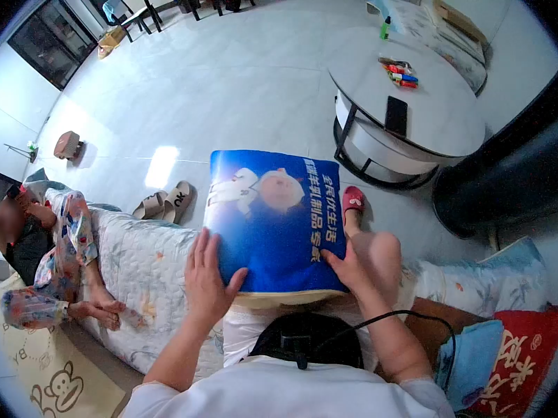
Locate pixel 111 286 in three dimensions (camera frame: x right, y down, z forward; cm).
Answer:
(-59.5, 27.0, 55.2)

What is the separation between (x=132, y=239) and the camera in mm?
573

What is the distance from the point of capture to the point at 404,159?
74.0 cm

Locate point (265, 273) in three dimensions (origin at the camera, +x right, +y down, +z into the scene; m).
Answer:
(-0.022, 0.106, 0.343)

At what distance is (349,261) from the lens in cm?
39.1

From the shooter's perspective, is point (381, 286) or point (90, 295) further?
point (90, 295)

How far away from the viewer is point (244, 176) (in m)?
0.418

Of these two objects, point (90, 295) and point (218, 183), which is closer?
point (218, 183)

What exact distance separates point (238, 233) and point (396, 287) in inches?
15.41

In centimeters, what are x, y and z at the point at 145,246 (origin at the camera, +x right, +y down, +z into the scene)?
(-41.2, 11.3, 56.1)

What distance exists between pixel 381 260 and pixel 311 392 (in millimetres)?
350

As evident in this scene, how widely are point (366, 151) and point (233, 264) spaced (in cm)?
70.6

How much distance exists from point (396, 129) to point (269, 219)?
50.7 cm

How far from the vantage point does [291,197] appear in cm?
41.2

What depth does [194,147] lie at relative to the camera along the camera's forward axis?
105.6 centimetres

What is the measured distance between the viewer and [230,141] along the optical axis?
1076mm

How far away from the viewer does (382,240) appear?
0.466m

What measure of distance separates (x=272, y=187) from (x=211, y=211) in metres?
0.126

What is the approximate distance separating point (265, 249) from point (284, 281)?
6.4 cm

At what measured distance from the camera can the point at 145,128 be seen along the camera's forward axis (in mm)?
1123
